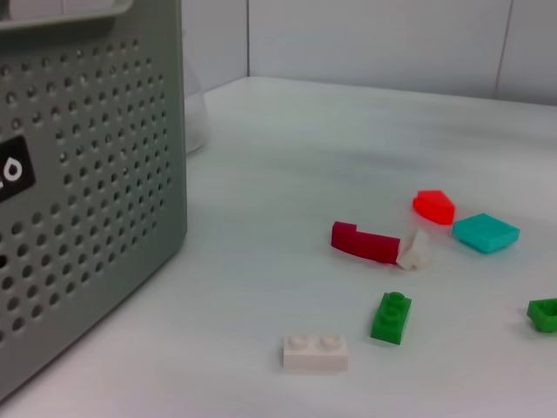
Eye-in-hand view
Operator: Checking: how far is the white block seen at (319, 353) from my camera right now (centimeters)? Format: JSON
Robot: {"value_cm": 25.8}
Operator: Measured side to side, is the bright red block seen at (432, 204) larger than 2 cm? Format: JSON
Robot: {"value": true}
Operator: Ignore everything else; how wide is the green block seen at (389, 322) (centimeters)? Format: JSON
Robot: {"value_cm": 1.5}
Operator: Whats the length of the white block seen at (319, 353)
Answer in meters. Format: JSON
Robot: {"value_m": 0.031}
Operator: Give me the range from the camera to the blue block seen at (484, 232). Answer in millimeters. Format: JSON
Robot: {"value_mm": 369}
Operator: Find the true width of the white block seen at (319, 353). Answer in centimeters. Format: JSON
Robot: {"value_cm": 1.7}
